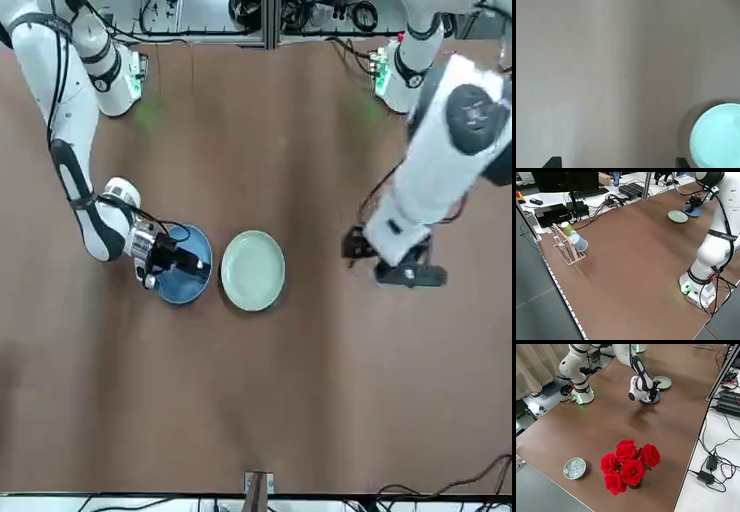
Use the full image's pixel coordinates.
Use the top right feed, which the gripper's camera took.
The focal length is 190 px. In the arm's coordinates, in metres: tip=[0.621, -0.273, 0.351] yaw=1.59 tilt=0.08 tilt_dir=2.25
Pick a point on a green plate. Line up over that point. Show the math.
Green plate: at (726, 140)
Going straight down, the gripper lands at: (620, 107)
Error right in the picture ≈ 0.280 m
Error up in the picture ≈ -0.089 m
Picture right, in the arm's axes = (cos(yaw), sin(yaw)) = (cos(1.59), sin(1.59)) = (-0.019, 1.000)
Picture up, in the arm's axes = (-sin(yaw), cos(yaw)) = (-1.000, -0.019)
Move = error right · picture right + error up · picture up = 0.280 · (-0.019, 1.000) + (-0.089) · (-1.000, -0.019) = (0.084, 0.282) m
Target = tip + move = (0.621, -0.273) + (0.084, 0.282) = (0.705, 0.009) m
Distance to move = √(0.084² + 0.282²) = 0.294 m
Already lined up (within 0.02 m)? 0.294 ≥ 0.02, so no
